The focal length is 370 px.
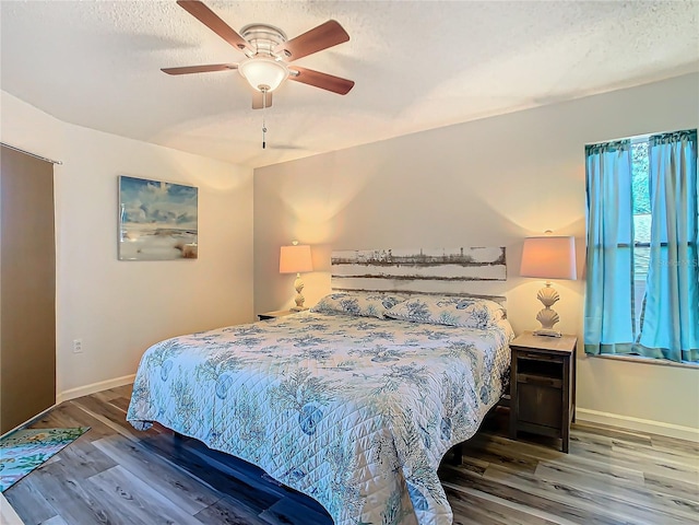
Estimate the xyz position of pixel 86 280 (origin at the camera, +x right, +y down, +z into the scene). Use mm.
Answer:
(-2483, 170, 3541)

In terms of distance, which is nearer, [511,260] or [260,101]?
[260,101]

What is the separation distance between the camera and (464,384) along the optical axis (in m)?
2.06

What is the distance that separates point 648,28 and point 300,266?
3.39 m

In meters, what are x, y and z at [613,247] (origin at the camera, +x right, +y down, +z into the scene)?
(1.96, -0.11, 2.79)

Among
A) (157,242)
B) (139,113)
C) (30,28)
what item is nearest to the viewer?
(30,28)

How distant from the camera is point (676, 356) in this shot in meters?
2.58

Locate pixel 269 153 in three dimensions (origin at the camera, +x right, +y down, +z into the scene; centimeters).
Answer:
(-95, -129, 445)

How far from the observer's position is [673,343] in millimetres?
2586

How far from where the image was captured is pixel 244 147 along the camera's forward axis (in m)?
4.17

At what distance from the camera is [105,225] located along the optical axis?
145 inches

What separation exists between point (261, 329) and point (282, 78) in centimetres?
175

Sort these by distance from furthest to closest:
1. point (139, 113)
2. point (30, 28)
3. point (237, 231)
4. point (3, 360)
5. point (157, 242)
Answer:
point (237, 231) > point (157, 242) > point (139, 113) > point (3, 360) > point (30, 28)

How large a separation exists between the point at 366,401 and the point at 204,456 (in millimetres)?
1461

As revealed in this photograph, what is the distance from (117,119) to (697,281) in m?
4.65

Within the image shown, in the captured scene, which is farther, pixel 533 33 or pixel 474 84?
pixel 474 84

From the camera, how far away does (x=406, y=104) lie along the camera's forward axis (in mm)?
2998

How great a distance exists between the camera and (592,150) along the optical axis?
9.48 ft

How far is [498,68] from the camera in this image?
2426mm

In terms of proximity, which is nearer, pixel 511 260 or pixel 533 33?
pixel 533 33

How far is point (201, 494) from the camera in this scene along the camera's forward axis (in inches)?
78.4

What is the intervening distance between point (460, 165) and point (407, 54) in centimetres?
145

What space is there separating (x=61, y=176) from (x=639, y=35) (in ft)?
14.4
